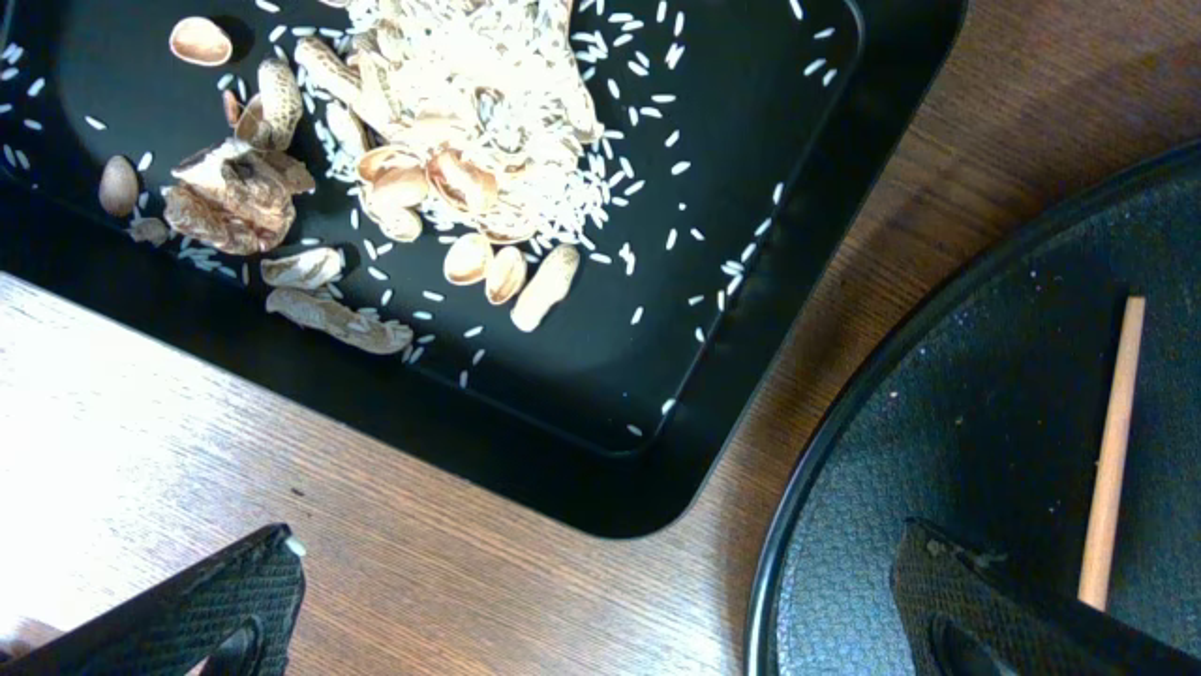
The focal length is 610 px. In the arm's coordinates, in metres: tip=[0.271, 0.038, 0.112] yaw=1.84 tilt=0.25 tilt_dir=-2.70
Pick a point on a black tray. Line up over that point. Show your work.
Black tray: at (528, 432)
Where the gripper would land: (614, 366)
Offset right in the picture ~ -0.030 m
Offset up in the picture ~ -0.024 m
Picture right, in the arm's axes = (cos(yaw), sin(yaw)) = (cos(1.84), sin(1.84)) = (-0.266, 0.964)
Picture up, in the arm's axes = (-sin(yaw), cos(yaw)) = (-0.964, -0.266)
Move = offset right * picture right + offset up * picture up = -0.030 * (-0.266, 0.964) + (-0.024) * (-0.964, -0.266) = (0.031, -0.023) m
Target = tip + move = (0.271, 0.038) + (0.031, -0.023) = (0.302, 0.015) m
Distance to move = sqrt(0.031**2 + (-0.023)**2) = 0.039 m
Lined up before moving (within 0.02 m)? 0.039 >= 0.02, so no
